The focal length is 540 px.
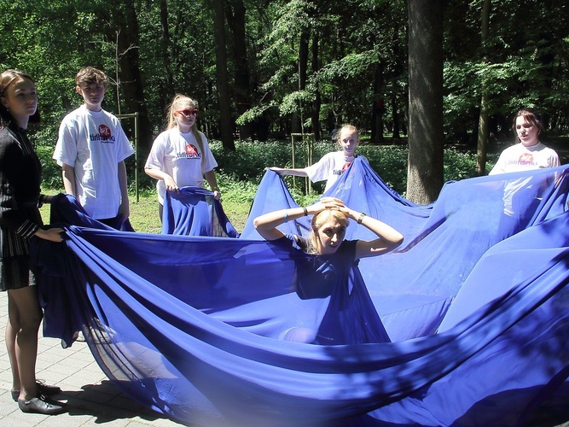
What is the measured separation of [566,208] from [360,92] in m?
25.9

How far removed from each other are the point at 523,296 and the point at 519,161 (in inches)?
93.6

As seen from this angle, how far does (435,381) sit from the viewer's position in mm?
2447

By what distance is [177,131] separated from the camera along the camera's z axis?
461cm

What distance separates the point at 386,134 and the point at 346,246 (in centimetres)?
5327

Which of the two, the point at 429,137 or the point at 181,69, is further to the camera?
the point at 181,69

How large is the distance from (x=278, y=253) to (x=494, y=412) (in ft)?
4.53

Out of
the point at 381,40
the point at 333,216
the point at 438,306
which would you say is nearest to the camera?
the point at 333,216

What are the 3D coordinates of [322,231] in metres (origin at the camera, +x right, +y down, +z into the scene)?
(0.21, 0.10, 2.96)

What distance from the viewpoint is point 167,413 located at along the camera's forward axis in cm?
287

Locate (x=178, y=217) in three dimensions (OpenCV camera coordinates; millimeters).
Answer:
(-898, 33, 4570)

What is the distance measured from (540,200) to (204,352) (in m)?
2.88

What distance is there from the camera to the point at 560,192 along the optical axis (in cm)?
408

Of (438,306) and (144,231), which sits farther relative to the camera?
(144,231)

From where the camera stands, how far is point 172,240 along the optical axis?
3075 mm

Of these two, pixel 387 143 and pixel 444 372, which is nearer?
pixel 444 372

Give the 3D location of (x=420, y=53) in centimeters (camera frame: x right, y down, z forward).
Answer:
(184, -216, 725)

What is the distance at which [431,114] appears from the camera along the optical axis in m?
7.36

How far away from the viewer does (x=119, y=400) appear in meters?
3.33

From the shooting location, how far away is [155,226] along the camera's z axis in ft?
30.2

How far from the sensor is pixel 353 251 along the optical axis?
303cm

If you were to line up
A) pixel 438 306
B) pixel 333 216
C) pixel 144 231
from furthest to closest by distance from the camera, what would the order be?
1. pixel 144 231
2. pixel 438 306
3. pixel 333 216

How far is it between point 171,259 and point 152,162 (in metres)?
1.68
